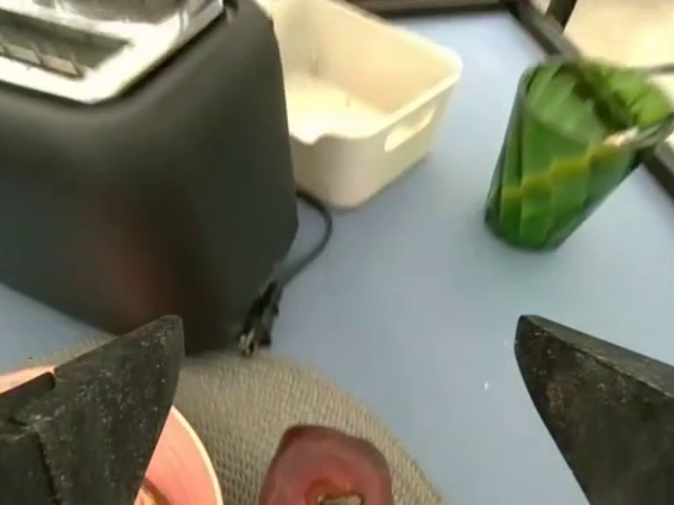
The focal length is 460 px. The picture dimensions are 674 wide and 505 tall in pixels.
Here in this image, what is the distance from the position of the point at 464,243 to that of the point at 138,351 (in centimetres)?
30.2

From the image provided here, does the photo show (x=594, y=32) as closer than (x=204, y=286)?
No

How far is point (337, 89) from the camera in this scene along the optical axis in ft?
1.50

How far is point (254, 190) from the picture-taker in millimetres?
234

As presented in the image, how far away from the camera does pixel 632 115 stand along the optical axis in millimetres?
293

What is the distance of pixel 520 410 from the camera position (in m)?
0.28

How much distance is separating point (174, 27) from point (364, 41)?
26.1 centimetres

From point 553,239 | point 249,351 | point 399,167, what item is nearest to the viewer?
point 249,351

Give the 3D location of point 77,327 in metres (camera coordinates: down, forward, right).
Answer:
(0.050, 0.287, -0.173)

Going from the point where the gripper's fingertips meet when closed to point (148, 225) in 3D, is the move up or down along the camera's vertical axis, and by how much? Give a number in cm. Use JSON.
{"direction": "up", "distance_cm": 3.0}

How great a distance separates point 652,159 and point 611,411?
406 millimetres

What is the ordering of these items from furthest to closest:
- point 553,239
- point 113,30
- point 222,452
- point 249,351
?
1. point 553,239
2. point 249,351
3. point 222,452
4. point 113,30

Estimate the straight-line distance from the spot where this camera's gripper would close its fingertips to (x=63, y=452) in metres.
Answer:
0.07

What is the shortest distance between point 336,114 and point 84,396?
1.329 ft

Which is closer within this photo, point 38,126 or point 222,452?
point 38,126

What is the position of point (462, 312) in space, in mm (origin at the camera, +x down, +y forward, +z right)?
(41, 314, 85)

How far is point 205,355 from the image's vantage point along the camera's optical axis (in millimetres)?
280

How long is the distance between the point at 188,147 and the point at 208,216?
37 mm

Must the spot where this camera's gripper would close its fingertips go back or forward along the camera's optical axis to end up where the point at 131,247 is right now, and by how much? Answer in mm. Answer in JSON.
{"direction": "forward", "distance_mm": 80}

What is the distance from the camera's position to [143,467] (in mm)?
84

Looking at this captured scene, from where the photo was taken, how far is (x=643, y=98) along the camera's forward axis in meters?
0.29

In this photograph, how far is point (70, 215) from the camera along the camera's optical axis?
180mm

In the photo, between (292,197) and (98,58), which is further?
(292,197)

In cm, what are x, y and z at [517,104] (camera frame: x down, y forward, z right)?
(-9.2, 28.7, 11.1)

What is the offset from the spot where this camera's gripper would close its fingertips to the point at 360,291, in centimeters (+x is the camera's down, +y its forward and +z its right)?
(0.8, 21.1, 1.3)

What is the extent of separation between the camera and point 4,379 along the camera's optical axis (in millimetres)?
233

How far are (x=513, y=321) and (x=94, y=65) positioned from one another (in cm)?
28.3
